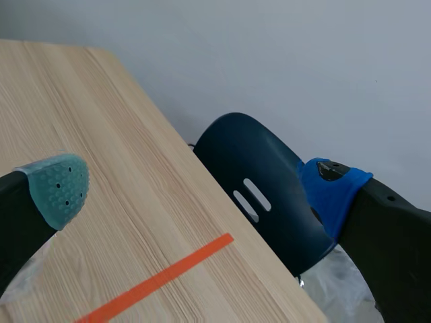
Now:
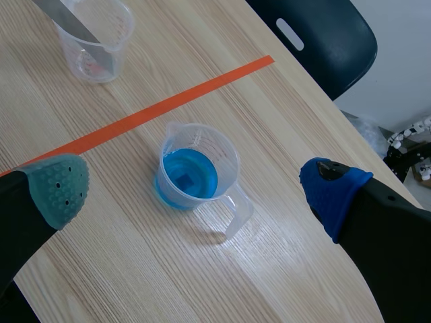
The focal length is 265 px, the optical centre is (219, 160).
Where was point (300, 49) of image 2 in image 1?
[268, 209]
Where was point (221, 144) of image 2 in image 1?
out of view
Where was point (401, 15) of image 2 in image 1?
[366, 163]
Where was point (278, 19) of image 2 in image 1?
[245, 179]
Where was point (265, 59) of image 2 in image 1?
[223, 238]
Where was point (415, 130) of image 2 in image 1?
hidden
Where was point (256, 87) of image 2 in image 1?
[208, 279]
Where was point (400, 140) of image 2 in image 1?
hidden
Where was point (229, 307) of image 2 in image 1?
out of view
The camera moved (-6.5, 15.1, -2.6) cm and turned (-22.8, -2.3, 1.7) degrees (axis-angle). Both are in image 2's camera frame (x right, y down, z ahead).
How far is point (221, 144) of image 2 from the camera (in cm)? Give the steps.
In image 1: out of view, so can't triangulate
Estimated depth ≈ 32.3 cm
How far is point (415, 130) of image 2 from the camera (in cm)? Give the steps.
In image 1: hidden, so can't triangulate
Estimated depth ≈ 158.0 cm
